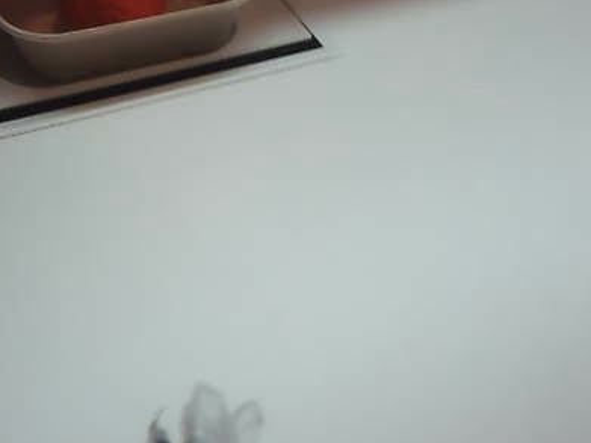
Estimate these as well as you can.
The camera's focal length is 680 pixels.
viewer distance to the shallow recessed slot plate at (x=34, y=102) (millimetres): 456
dist the shallow recessed slot plate at (x=34, y=102) to the spot at (x=439, y=439) (millimetres): 330
depth order the spot at (x=499, y=27) vs the spot at (x=439, y=439) - farther: spot at (x=499, y=27)
measured distance the spot at (x=538, y=192) to the spot at (x=546, y=285) (millimetres): 74
depth to the spot at (x=109, y=67) (millimetres): 477
the spot at (x=538, y=192) z distance from camera (millimetres): 459
